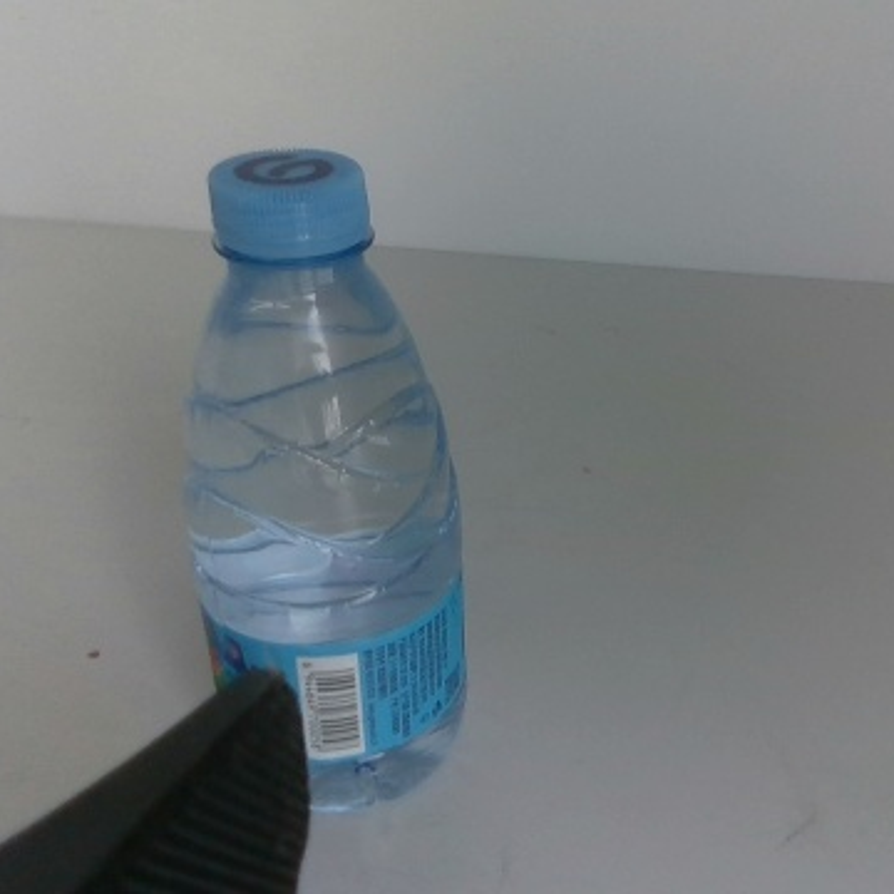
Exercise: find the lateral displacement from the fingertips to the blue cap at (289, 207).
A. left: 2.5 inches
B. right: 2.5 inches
A
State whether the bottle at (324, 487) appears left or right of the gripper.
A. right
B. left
B
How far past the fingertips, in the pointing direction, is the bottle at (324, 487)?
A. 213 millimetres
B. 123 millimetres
B
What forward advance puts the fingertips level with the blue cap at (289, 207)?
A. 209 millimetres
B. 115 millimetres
B
